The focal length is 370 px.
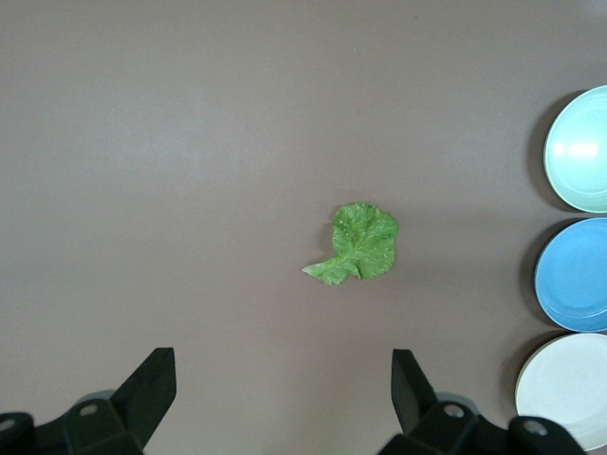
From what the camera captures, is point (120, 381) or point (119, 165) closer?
point (119, 165)

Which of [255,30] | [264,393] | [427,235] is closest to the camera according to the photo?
[255,30]

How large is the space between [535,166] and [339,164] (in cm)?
32.7

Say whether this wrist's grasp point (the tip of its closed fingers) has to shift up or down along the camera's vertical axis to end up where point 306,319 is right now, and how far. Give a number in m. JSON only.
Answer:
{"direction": "down", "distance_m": 0.092}

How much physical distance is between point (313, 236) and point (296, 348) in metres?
0.203

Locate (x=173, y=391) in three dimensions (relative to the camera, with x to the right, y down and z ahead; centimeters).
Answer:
(-5.5, 6.7, 15.1)

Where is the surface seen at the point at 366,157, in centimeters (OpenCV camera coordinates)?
(9.8, -12.0, 59.9)

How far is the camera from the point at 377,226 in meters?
0.600

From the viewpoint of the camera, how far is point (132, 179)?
59.9 centimetres

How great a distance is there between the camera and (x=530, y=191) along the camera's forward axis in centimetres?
61.1

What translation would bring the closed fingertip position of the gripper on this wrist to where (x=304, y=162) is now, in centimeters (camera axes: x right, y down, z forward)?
(0.8, -17.5, 43.5)

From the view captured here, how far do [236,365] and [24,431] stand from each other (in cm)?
58.7

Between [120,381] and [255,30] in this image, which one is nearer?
[255,30]

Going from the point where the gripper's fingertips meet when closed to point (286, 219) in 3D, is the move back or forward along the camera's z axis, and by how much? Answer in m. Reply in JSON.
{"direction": "forward", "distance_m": 0.449}

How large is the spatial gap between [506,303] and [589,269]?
148 millimetres

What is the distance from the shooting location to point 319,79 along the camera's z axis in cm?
57.9

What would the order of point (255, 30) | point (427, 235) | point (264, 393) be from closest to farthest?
point (255, 30), point (427, 235), point (264, 393)

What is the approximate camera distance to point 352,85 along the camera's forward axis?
581 millimetres

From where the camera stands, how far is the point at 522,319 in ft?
2.119

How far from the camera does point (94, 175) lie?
59.7 cm

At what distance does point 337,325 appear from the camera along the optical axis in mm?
643

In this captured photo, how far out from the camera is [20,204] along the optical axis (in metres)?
0.603

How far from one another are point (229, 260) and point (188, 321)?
13.3 centimetres

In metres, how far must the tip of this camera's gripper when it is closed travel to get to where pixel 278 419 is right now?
0.580

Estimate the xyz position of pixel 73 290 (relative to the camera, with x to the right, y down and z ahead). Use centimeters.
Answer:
(-40.0, 10.1, 62.6)

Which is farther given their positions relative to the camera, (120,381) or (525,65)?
(120,381)

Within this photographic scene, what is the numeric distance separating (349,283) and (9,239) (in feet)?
1.893
